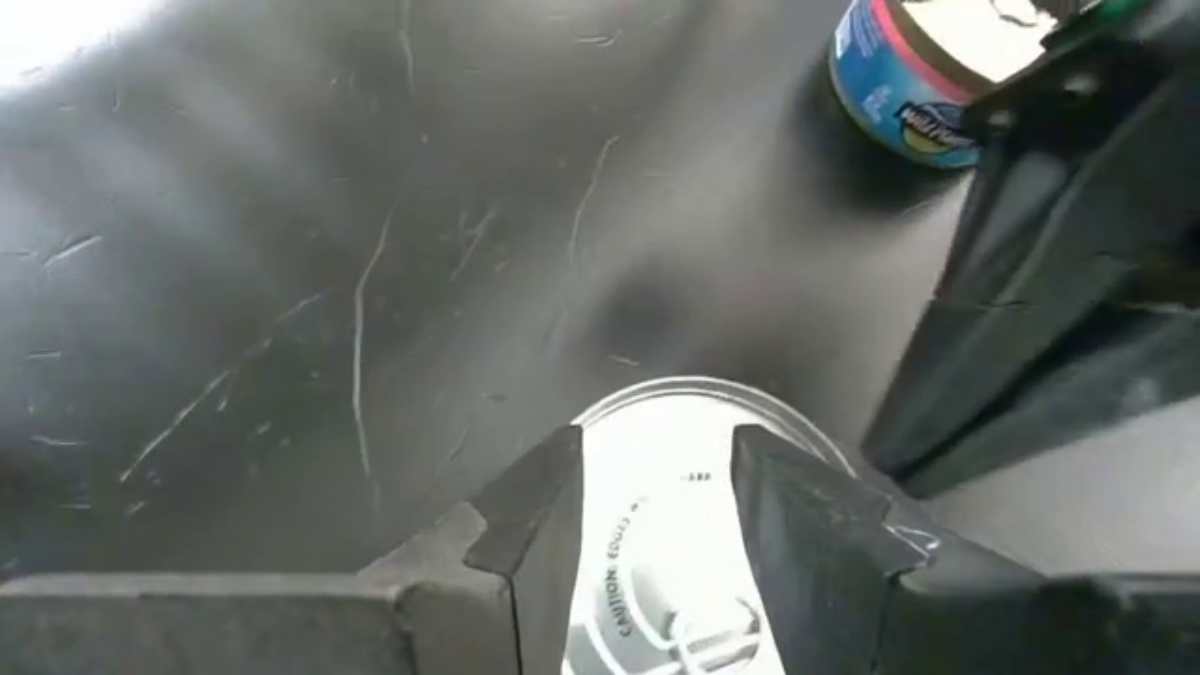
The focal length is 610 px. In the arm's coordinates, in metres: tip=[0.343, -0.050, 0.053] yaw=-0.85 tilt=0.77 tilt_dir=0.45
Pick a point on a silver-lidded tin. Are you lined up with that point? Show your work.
Silver-lidded tin: pixel (668, 617)
Spot straight below the gripper: (595, 490)
Error right in the image ≈ 0.018 m
Error up in the image ≈ -0.030 m
Image right, in the arm's axes = (cos(yaw), sin(yaw)) = (cos(-0.85), sin(-0.85)) = (0.660, -0.751)
Image up, in the arm's axes = (-sin(yaw), cos(yaw)) = (0.751, 0.660)
Move = error right * image right + error up * image up = 0.018 * (0.660, -0.751) + (-0.030) * (0.751, 0.660) = (-0.011, -0.033) m
Target = tip + move = (0.343, -0.050) + (-0.011, -0.033) = (0.332, -0.083) m
Distance to move = sqrt((-0.011)^2 + (-0.033)^2) = 0.035 m
Lined up (within 0.02 m)? 0.035 >= 0.02, so no
